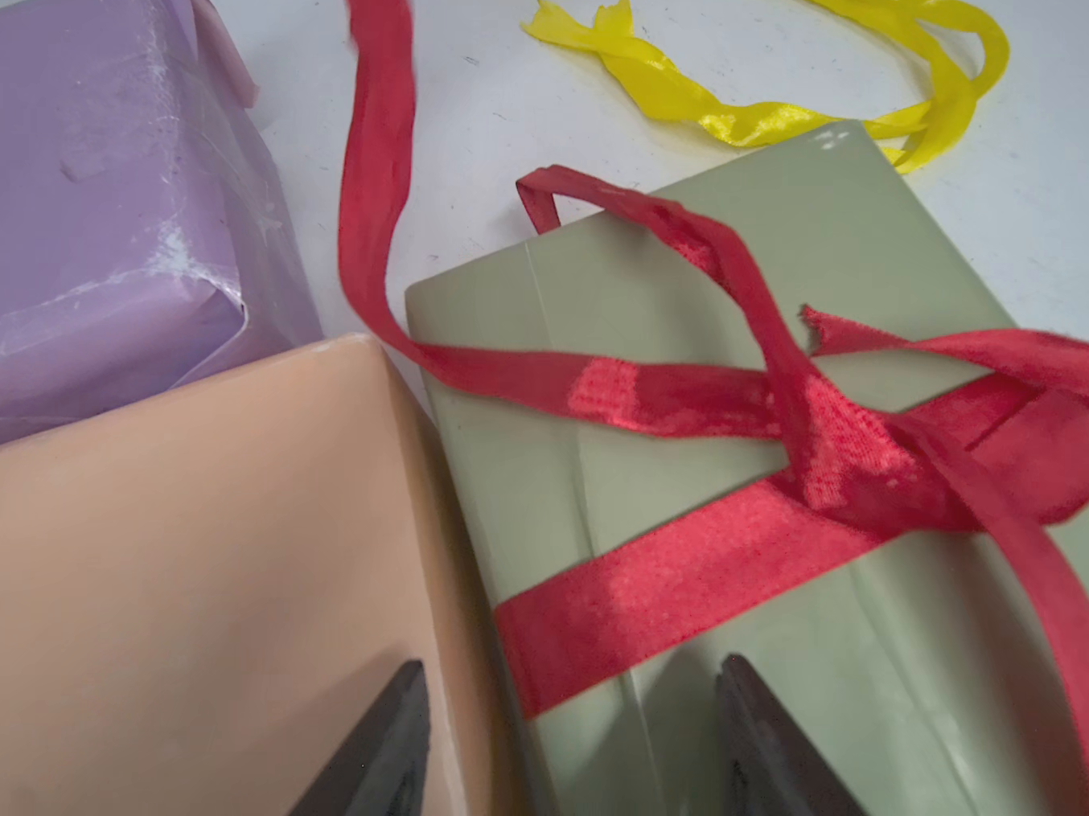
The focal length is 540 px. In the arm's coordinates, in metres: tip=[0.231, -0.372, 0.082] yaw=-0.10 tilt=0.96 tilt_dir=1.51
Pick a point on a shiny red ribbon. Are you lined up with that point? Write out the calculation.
Shiny red ribbon: pixel (653, 583)
Where the gripper would land if it went straight down: (533, 661)
Offset right in the image ≈ 0.022 m
Offset up in the image ≈ 0.011 m
Image right, in the arm's axes = (cos(yaw), sin(yaw)) = (cos(-0.10), sin(-0.10)) = (0.995, -0.100)
Image up, in the arm's axes = (-sin(yaw), cos(yaw)) = (0.100, 0.995)
Move = offset right × image right + offset up × image up = 0.022 × (0.995, -0.100) + 0.011 × (0.100, 0.995) = (0.023, 0.009) m
Target = tip + move = (0.231, -0.372) + (0.023, 0.009) = (0.254, -0.363) m
Distance to move = √(0.023² + 0.009²) = 0.025 m
Lined up (within 0.02 m)? 0.025 ≥ 0.02, so no
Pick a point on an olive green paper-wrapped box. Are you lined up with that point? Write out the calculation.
Olive green paper-wrapped box: pixel (646, 268)
Where the gripper would land if it went straight down: (533, 661)
Offset right in the image ≈ 0.028 m
Offset up in the image ≈ 0.079 m
Image right, in the arm's axes = (cos(yaw), sin(yaw)) = (cos(-0.10), sin(-0.10)) = (0.995, -0.100)
Image up, in the arm's axes = (-sin(yaw), cos(yaw)) = (0.100, 0.995)
Move = offset right × image right + offset up × image up = 0.028 × (0.995, -0.100) + 0.079 × (0.100, 0.995) = (0.036, 0.076) m
Target = tip + move = (0.231, -0.372) + (0.036, 0.076) = (0.267, -0.296) m
Distance to move = √(0.036² + 0.076²) = 0.084 m
Lined up (within 0.02 m)? 0.084 ≥ 0.02, so no
